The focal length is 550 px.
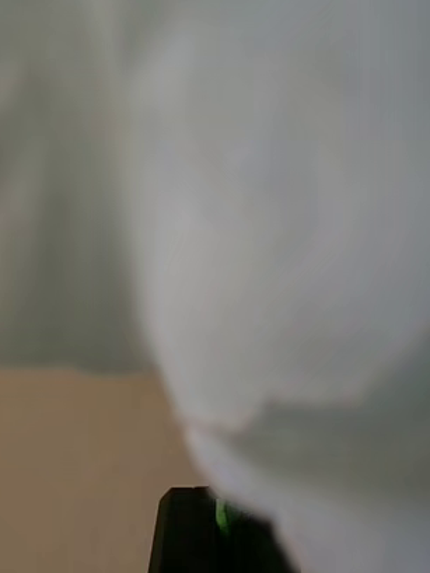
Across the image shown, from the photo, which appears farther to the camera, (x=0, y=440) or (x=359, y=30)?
(x=0, y=440)

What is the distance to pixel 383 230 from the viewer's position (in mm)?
164

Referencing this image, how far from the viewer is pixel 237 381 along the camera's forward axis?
17.8 cm

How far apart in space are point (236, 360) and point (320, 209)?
55 millimetres

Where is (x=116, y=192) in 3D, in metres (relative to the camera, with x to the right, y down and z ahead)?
(-0.033, -0.032, 0.186)

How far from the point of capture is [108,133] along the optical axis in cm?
18.4

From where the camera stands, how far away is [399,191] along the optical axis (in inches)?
6.37

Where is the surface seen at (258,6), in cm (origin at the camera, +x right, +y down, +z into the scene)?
(1.4, -8.8, 16.4)

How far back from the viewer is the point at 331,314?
169 millimetres

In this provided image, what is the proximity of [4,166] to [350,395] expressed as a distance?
0.460 ft

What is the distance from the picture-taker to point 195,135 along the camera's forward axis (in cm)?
17.4

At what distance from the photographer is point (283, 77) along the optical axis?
6.54 inches

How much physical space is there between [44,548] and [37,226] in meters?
0.12

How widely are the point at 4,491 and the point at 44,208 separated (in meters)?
0.11

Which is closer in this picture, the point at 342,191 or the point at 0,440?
the point at 342,191

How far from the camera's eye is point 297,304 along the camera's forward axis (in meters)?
0.17

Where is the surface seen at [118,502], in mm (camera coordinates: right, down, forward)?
(-36, 80, 215)

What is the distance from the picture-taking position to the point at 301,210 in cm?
17.0

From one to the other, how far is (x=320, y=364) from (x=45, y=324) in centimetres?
9.4

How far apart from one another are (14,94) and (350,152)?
11.9cm
